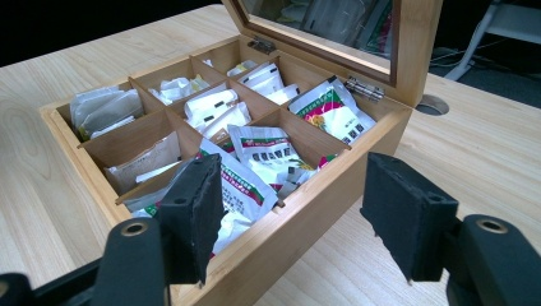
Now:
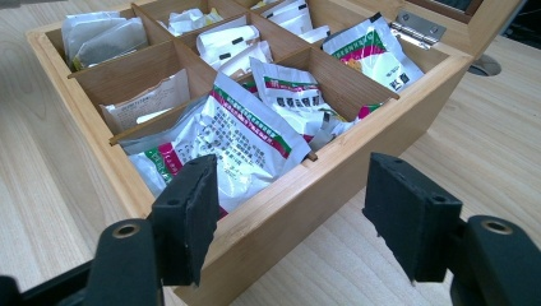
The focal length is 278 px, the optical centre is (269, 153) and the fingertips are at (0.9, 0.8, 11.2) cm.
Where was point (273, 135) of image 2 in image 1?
[249, 187]
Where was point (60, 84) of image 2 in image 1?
[71, 154]
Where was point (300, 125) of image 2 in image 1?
[272, 176]
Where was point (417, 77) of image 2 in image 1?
[369, 126]
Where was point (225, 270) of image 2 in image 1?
[213, 304]
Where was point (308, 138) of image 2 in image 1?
[278, 187]
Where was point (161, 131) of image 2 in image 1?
[158, 190]
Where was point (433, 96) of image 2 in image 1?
[381, 143]
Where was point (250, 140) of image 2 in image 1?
[231, 192]
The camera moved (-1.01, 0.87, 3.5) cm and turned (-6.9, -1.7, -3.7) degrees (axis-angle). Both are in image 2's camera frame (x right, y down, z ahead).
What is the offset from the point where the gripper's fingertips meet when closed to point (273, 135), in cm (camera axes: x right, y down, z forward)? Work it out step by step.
Same point in image 1: (249, 187)
Lens distortion: small
Corrected for the turn = (249, 187) rotated by (6.9, 1.7, 3.7) degrees = (256, 152)
Disparity in x = 256 − 273 = -17 px
Pixels from centre = 256 − 269 = -13 px
Depth = (focal length × move right − pixels from centre × move ahead) / disparity = (278 × (-1.01) − (-13) × 3.5) / (-17) = (-280.78 − (-45.5)) / (-17) = -235.28 / (-17) = 13.8 cm
Right of the camera = (x − centre x) × depth / focal length = (273 − 269) × 13.8 / 278 = 0.2 cm
Down from the camera = (y − centre y) × depth / focal length = (135 − 153) × 13.8 / 278 = -0.9 cm
Offset = (right, down, depth) − fingertips = (0.2, -0.9, 13.8) − (0.9, 0.8, 11.2) = (-0.7, -1.7, 2.6) cm
Is that point where the fingertips would close? no
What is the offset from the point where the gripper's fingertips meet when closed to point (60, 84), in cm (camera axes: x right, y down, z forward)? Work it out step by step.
Same point in image 1: (71, 154)
Lens distortion: small
Corrected for the turn = (71, 154) rotated by (6.9, 1.7, 3.7) degrees = (83, 108)
Disparity in y = 108 − 84 = 24 px
Pixels from centre = 108 − 153 = -45 px
Depth = (focal length × move down − pixels from centre × move ahead) / disparity = (278 × 0.87 − (-45) × 3.5) / 24 = (241.86 − (-157.5)) / 24 = 399.36 / 24 = 16.6 cm
Right of the camera ≈ -12.6 cm
Down from the camera ≈ -4.2 cm
Offset = (right, down, depth) − fingertips = (-12.6, -4.2, 16.6) − (0.9, 0.8, 11.2) = (-13.5, -5.0, 5.4) cm
Is that point where the fingertips would close? no
